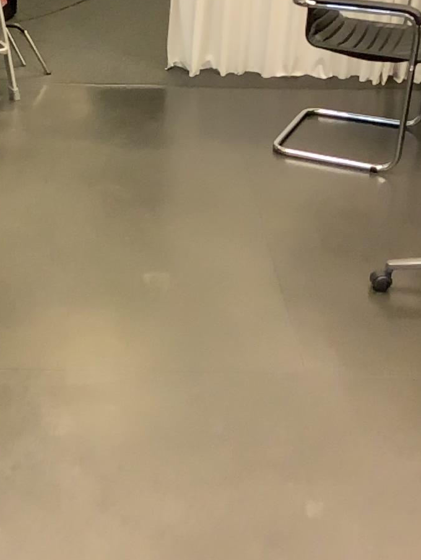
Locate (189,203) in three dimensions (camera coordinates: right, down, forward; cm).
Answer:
(-7, -27, 345)

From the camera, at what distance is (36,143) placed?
12.6 feet

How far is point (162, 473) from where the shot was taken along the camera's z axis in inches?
87.4

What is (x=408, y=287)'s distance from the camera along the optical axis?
9.78 ft

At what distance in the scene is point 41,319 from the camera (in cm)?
273

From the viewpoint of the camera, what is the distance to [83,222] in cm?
327

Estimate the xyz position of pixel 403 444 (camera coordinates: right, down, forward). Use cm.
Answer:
(44, 38, 236)

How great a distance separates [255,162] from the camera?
379cm

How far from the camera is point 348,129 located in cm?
414

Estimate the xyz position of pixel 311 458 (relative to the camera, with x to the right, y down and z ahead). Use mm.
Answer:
(224, 402, 2296)

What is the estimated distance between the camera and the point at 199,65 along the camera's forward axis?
4678mm

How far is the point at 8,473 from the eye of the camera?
2.18m
